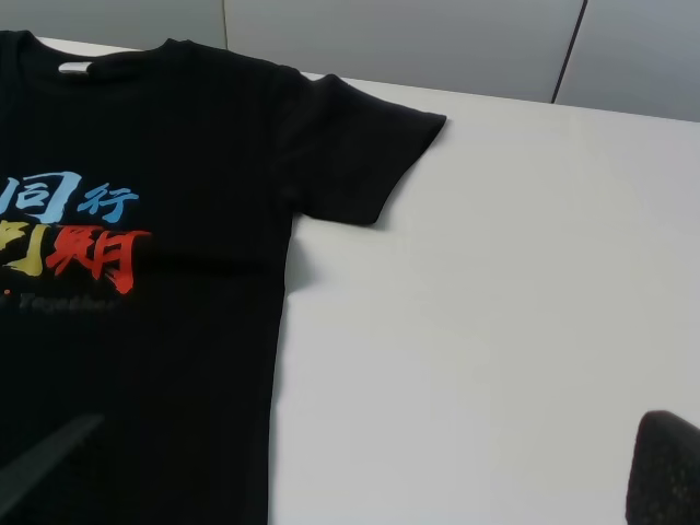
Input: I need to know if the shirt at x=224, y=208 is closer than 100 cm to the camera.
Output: Yes.
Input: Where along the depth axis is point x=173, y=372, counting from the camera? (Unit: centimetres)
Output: Around 39.0 cm.
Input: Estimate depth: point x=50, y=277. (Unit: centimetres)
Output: Around 43.0 cm.
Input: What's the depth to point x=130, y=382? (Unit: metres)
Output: Around 0.384 m.
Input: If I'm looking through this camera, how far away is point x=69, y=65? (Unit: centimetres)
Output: Around 58.1 cm.
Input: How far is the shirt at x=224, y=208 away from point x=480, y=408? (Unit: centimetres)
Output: Around 22.8 cm.
